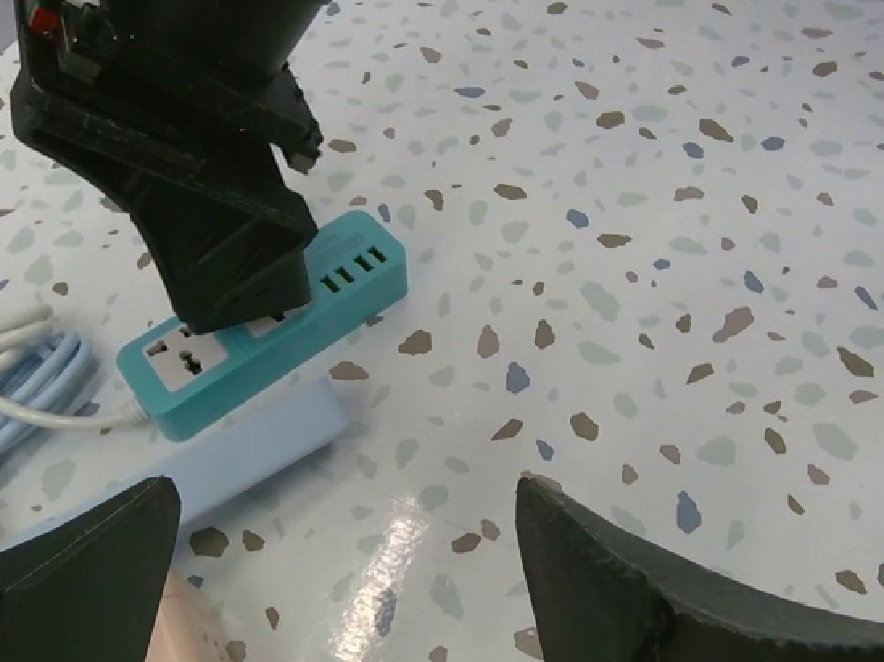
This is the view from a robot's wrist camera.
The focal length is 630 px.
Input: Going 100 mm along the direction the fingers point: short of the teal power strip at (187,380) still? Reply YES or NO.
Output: YES
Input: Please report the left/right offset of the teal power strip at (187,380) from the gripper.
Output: Estimate: 8.4 cm left.
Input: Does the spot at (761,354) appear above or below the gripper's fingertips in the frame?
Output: In the frame, the spot at (761,354) is above the gripper's fingertips.
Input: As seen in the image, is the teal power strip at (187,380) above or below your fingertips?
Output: The teal power strip at (187,380) appears above the fingertips in the image.
